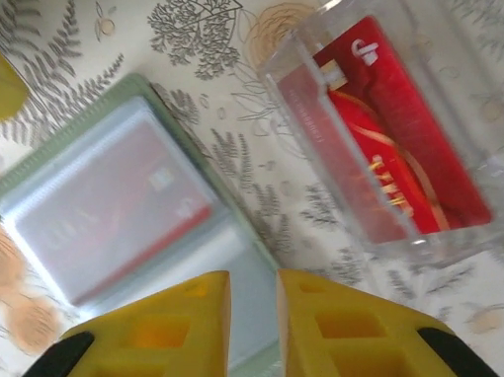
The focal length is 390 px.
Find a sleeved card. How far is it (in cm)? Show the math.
Pixel: (113, 201)
Endpoints: (34, 259), (179, 150)
Size in the image = √((179 - 34)² + (259 - 150)²) = 181 px
Real size ≈ 9.0 cm
Distance from the camera = focal length · real size / size in the image = 390 · 9.0 / 181 = 19.4 cm
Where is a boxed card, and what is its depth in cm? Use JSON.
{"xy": [394, 152], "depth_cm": 14.9}
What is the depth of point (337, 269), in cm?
18.7
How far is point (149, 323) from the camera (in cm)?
7.1
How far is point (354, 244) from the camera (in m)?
0.185
